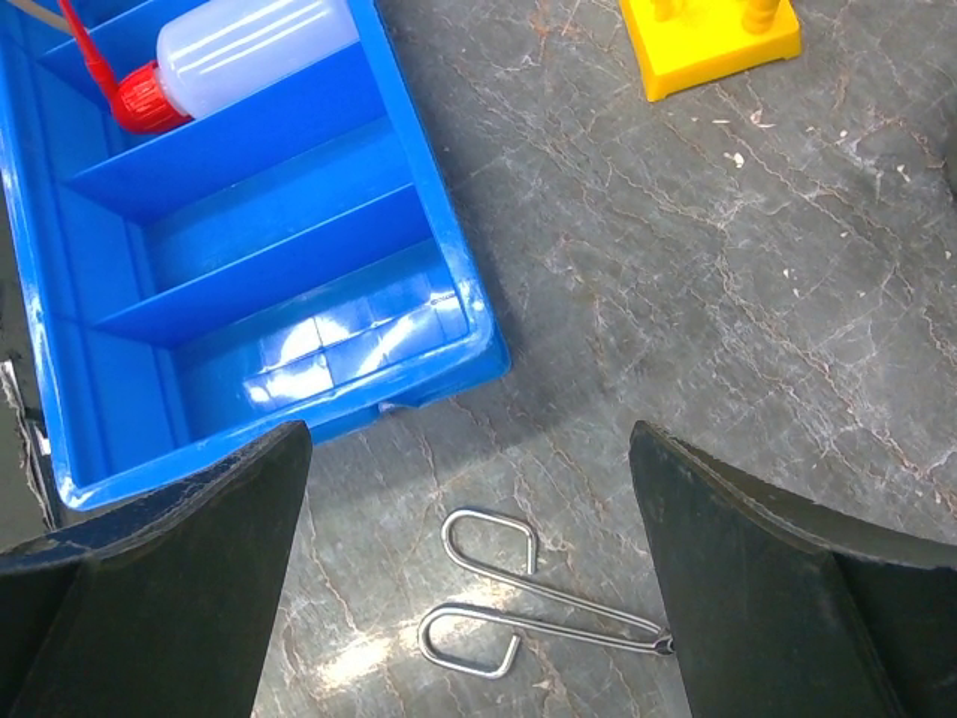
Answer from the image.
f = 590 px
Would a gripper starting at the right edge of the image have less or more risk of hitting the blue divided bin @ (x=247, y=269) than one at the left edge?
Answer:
Less.
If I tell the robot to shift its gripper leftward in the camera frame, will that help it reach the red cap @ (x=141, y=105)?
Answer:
Yes.
